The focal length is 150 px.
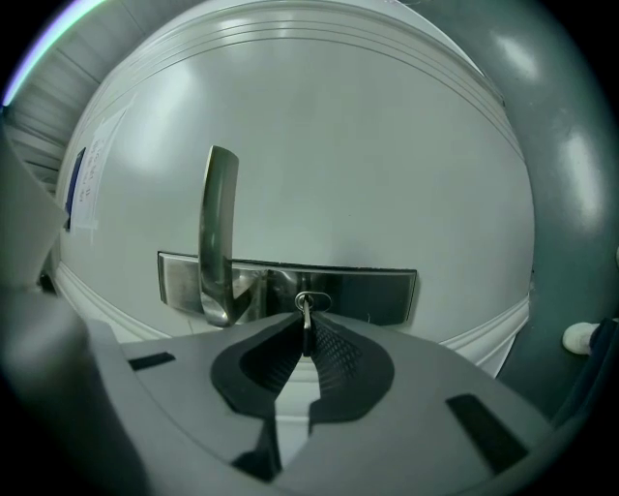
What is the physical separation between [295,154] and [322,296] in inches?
6.37

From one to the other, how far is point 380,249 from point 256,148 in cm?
18.8

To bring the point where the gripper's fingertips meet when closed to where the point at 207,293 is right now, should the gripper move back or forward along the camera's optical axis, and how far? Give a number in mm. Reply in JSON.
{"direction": "back", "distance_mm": 21}

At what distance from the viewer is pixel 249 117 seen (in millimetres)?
149

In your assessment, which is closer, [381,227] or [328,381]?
[328,381]

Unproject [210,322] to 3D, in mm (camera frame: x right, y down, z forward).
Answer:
(-76, 59, 91)

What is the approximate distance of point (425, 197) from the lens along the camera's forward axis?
15.9cm

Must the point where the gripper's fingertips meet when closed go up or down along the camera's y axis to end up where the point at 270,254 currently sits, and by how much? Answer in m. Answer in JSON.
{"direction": "up", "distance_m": 0.043}

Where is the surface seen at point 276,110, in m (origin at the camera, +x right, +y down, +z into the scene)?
(-0.046, -0.178, 0.151)

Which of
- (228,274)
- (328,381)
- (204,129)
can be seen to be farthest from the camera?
(204,129)

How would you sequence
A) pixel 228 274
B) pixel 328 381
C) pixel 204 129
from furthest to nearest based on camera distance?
pixel 204 129, pixel 228 274, pixel 328 381

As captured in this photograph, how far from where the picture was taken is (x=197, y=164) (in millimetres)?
147

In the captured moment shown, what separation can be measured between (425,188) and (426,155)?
0.057 meters

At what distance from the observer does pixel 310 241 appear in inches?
6.07

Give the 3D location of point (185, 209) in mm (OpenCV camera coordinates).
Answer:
(-157, -44, 148)

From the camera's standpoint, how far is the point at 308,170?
0.154m

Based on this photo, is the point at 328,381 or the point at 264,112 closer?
the point at 328,381

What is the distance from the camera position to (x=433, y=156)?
0.160 meters

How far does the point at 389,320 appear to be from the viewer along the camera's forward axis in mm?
151

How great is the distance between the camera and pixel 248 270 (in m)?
0.138

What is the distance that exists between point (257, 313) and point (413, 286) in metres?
0.185

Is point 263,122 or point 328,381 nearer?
point 328,381

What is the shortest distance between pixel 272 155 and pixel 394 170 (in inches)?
5.91

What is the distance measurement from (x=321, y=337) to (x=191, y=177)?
0.742ft

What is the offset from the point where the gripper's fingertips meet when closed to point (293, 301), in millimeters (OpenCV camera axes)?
(-11, 7, 41)

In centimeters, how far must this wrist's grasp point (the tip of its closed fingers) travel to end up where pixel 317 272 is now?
4.6

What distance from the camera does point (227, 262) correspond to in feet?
0.321
